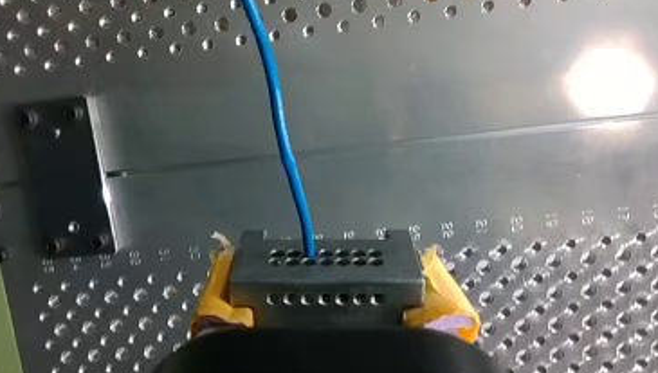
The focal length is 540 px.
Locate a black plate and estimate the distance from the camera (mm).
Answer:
(67,179), 339 mm

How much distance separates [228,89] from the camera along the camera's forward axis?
0.325 meters

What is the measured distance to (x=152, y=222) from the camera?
344mm

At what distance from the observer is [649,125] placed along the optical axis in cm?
31.1

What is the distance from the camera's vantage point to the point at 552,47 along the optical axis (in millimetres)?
307

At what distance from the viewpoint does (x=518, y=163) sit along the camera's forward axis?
320mm

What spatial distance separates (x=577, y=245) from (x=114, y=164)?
28.7 cm

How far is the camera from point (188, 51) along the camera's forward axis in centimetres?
32.2

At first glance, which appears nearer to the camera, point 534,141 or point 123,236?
point 534,141

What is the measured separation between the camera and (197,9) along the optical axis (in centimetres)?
31.8

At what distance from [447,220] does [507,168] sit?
0.046 meters

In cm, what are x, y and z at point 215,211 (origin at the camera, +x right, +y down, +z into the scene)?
(-7.2, 1.6, 34.0)

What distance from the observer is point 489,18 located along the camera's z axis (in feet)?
1.004

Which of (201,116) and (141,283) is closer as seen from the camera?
(201,116)

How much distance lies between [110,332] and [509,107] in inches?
11.46

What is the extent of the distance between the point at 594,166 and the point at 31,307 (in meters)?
0.367

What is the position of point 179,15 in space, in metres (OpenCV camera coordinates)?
(-0.088, -0.100, 0.318)
